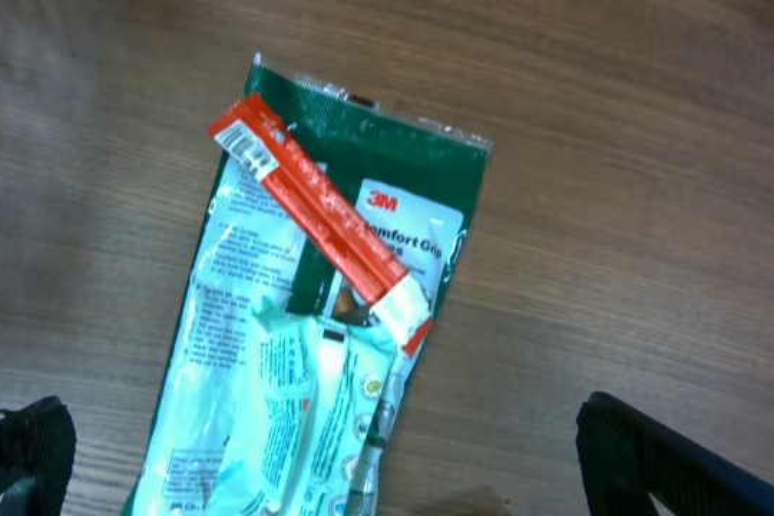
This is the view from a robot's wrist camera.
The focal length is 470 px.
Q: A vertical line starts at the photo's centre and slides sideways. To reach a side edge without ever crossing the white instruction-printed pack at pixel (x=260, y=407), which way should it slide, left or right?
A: right
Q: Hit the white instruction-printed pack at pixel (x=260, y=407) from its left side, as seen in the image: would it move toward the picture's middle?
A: yes
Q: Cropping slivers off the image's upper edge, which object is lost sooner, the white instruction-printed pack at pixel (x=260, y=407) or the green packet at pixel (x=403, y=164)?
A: the green packet
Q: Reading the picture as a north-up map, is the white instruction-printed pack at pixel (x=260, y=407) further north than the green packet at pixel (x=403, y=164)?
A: no
